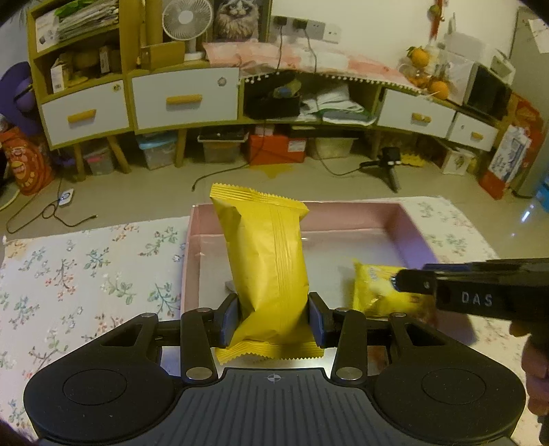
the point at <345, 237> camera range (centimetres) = 30.3
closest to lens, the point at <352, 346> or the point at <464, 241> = point at <352, 346>
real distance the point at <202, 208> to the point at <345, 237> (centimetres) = 16.9
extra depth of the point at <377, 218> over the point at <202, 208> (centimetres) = 5.5
